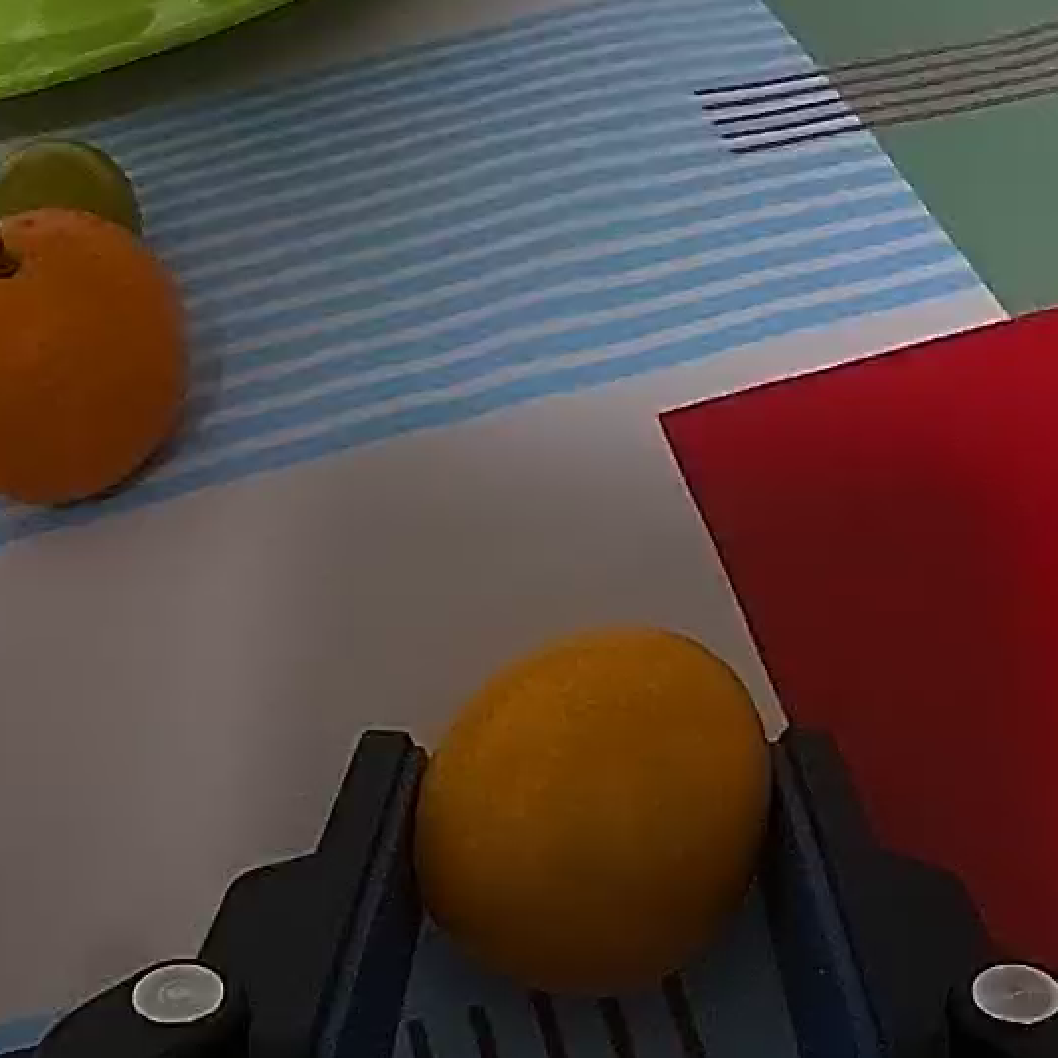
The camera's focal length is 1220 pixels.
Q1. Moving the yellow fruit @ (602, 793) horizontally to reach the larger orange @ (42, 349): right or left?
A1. Left

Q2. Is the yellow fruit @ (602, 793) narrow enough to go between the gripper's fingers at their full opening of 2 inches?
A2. Yes

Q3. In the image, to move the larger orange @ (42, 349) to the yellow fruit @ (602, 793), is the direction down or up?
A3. Down

